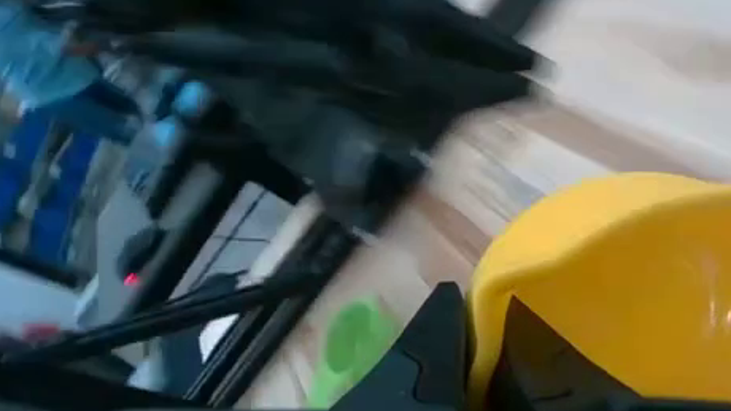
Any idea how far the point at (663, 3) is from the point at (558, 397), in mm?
roughly 487 millimetres

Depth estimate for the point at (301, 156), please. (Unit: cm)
roughly 23.2 centimetres

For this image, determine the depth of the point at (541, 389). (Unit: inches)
roughly 2.4 inches

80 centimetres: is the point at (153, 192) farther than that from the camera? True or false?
true

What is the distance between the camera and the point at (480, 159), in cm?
roughly 51.4 centimetres

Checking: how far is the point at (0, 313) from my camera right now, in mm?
roughly 3462 millimetres

